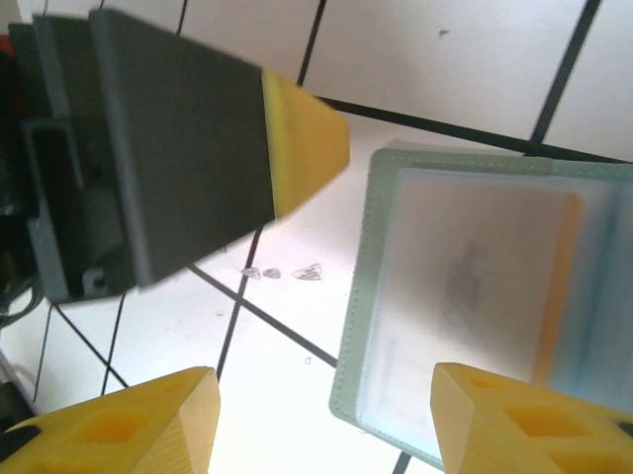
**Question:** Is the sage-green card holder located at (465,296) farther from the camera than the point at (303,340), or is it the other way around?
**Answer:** point at (303,340)

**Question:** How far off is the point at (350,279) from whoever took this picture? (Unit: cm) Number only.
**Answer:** 15.7

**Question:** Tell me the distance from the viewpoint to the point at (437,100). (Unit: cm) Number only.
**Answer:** 13.7

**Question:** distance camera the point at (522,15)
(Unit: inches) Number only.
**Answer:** 4.8

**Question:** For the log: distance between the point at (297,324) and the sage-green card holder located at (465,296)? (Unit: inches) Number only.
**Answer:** 3.0

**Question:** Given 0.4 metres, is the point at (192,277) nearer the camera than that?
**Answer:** Yes.

